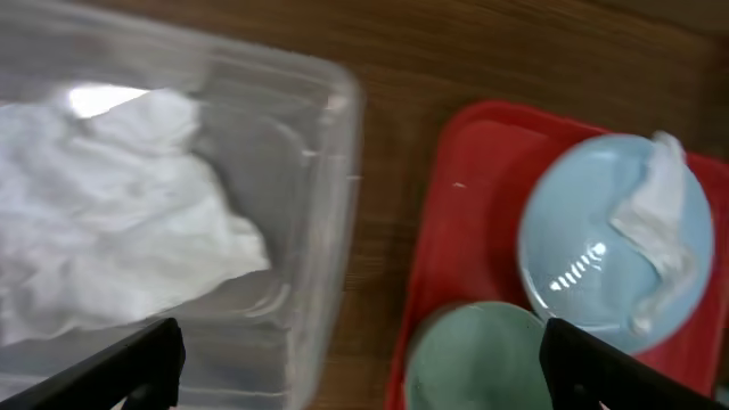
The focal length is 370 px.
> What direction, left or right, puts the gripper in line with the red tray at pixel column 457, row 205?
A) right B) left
A
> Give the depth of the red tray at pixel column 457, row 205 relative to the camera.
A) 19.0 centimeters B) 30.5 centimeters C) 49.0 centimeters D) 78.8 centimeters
B
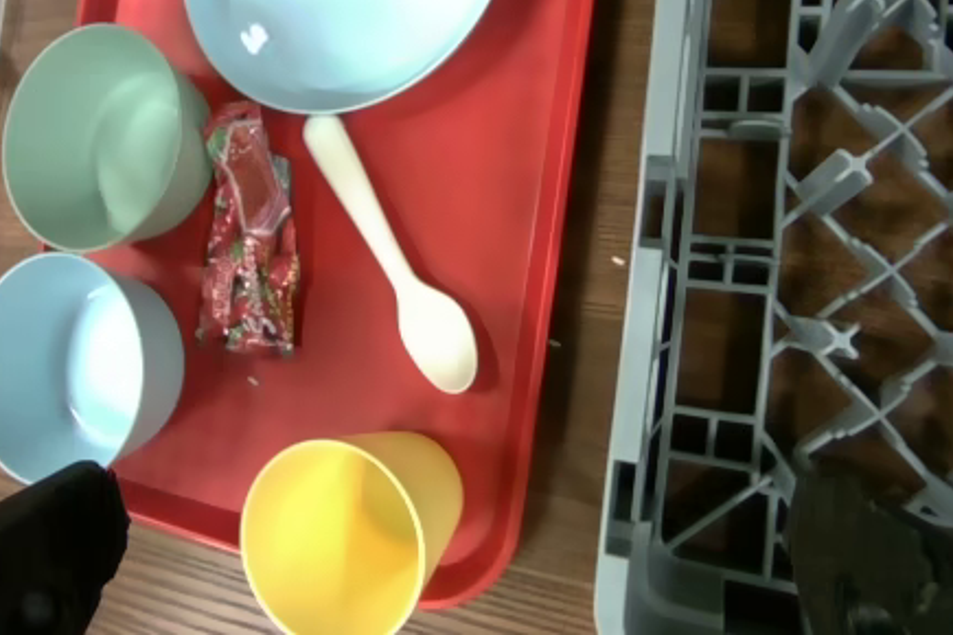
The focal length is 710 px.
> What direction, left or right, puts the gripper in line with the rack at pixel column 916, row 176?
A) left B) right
B
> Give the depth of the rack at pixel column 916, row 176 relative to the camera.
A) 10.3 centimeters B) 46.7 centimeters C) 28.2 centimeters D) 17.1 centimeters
C
